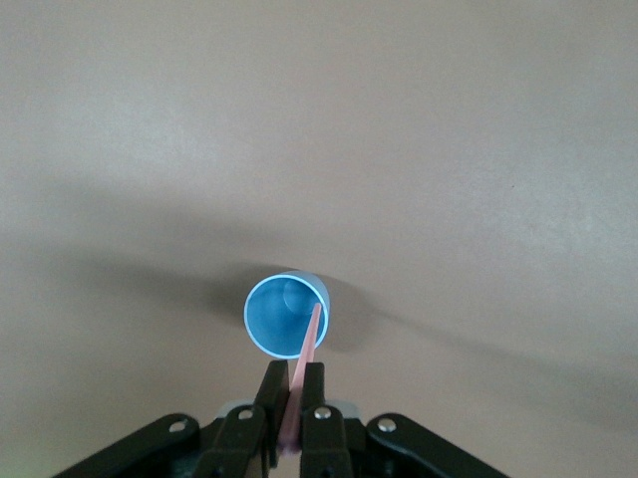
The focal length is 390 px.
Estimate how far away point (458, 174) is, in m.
0.423
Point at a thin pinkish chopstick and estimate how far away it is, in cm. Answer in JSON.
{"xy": [289, 445], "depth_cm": 12.4}
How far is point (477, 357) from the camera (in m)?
0.435
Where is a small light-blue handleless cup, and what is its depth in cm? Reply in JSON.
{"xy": [277, 309], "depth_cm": 43.0}
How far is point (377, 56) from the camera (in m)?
0.425
